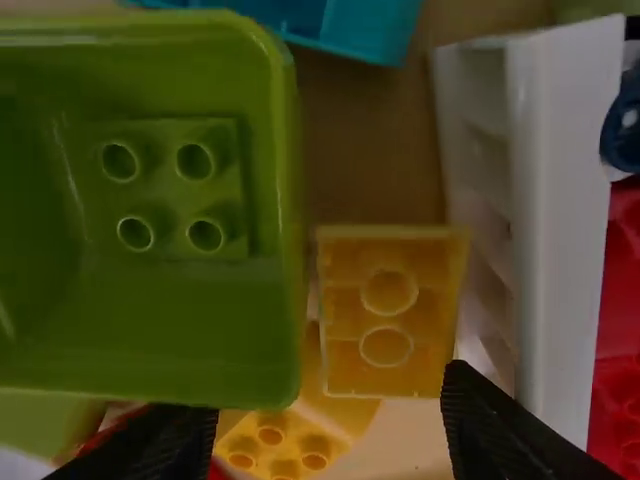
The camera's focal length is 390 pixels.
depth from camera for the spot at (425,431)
It's 14.2 centimeters away.
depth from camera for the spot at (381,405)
It's 14.0 centimeters away.
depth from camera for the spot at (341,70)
It's 9.4 centimeters away.
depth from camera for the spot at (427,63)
It's 9.2 centimeters away.
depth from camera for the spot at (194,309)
It's 8.4 centimeters away.
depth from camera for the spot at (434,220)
It's 10.7 centimeters away.
